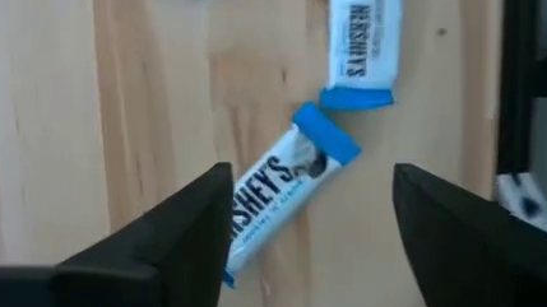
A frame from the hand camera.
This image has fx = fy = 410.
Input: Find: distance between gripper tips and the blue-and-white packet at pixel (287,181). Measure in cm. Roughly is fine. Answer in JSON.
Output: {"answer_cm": 8}
